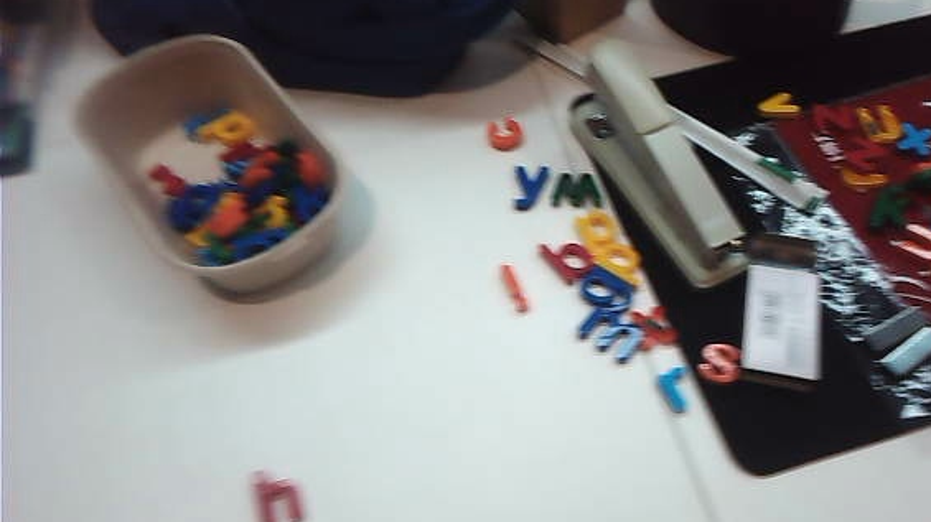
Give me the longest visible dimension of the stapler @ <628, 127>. close to 15.1 centimeters
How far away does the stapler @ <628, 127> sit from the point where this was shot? Depth: 43.8 centimeters.
